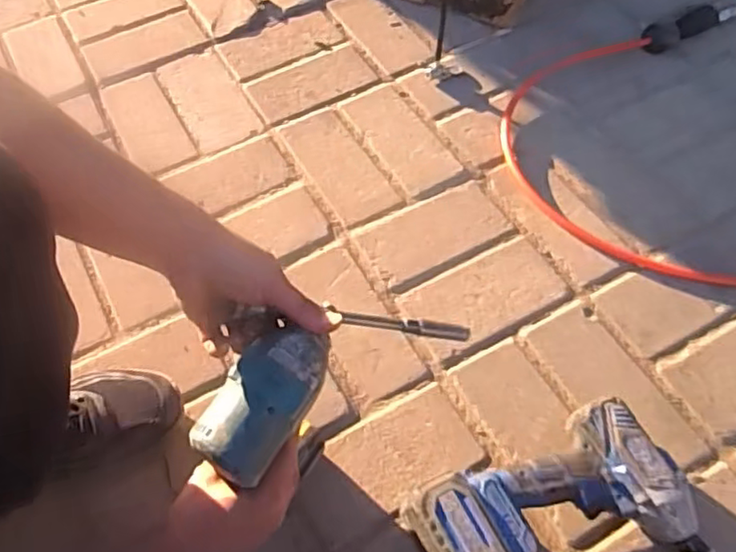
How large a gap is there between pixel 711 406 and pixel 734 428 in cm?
2.6

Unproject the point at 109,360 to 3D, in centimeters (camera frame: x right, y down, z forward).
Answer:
(-28.8, 9.4, 65.9)

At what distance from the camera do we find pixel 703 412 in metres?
0.733

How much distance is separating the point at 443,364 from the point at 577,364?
0.464ft

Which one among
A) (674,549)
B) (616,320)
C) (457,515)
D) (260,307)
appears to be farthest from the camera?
(616,320)

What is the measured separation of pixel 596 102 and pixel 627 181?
13.0cm

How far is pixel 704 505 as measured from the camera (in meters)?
0.685

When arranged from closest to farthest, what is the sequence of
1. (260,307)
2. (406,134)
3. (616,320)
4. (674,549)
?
(260,307)
(674,549)
(616,320)
(406,134)

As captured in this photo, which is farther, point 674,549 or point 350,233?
point 350,233

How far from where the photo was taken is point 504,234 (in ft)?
2.645

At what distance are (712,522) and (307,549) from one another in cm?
37.7

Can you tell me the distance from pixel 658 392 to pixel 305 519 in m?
0.394

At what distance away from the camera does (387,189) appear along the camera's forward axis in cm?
81.9

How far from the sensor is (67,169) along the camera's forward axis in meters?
0.380

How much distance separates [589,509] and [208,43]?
0.763m

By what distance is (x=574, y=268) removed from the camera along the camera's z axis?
0.793 metres

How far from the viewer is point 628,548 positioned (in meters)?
0.658

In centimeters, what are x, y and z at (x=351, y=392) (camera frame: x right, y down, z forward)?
(-2.4, 12.2, 69.4)

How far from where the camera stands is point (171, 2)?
939 mm

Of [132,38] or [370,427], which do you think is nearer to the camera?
[370,427]

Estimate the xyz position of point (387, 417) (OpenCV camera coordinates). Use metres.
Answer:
(0.013, 0.144, 0.683)

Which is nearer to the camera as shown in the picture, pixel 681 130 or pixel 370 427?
pixel 370 427

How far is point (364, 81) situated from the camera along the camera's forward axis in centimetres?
89.9
